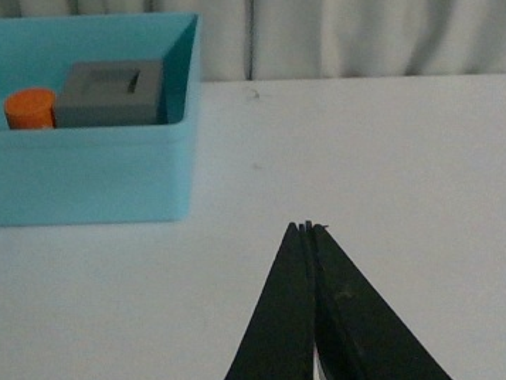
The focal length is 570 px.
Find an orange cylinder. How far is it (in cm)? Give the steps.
Position in the image: (27, 108)
Endpoints: (4, 108), (51, 108)
Apparent size = 51 - 4 = 47 px
Actual size ~ 4.2 cm
Depth = focal length * actual size / apparent size = 570 * 4.2 / 47 = 50.9 cm
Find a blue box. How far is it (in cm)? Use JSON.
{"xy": [128, 173], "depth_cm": 45.3}
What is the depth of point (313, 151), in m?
0.575
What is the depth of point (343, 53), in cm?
69.4
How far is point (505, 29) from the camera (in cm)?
66.0
